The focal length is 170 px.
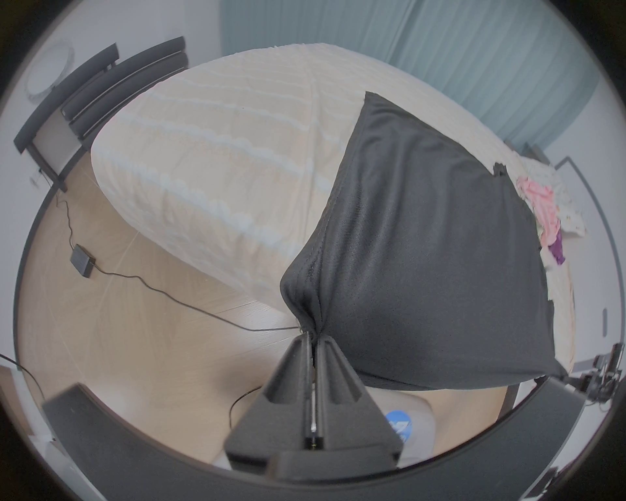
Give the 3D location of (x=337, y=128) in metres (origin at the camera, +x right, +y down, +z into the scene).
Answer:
(0.035, -0.165, 0.197)

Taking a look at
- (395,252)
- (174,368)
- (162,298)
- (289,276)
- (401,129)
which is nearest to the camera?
(289,276)

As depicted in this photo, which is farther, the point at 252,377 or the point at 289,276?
the point at 252,377

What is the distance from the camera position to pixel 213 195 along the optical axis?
140 millimetres

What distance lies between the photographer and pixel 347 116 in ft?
0.710

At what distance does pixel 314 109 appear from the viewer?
8.08 inches

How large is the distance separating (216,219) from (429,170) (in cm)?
25.1

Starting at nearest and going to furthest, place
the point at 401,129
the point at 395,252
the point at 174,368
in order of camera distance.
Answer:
1. the point at 395,252
2. the point at 401,129
3. the point at 174,368

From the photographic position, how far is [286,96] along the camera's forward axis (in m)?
0.221

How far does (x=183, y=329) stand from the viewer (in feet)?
1.403

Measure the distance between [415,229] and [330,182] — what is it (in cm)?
9.6

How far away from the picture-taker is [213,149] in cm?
15.3

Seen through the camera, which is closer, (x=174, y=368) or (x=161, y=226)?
(x=161, y=226)

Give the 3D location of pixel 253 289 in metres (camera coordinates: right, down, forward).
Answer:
(-0.079, 0.054, 0.219)

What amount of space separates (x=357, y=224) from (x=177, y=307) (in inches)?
23.81

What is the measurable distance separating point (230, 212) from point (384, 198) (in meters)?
0.143

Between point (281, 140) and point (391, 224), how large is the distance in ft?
0.493

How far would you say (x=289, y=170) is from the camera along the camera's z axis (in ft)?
0.513

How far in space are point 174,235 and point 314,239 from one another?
19.6cm

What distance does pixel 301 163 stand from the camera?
0.162 m

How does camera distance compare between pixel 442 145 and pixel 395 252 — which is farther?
pixel 442 145

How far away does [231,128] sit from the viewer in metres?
0.169

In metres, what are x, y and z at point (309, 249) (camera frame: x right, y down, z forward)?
(-0.002, -0.001, 0.136)
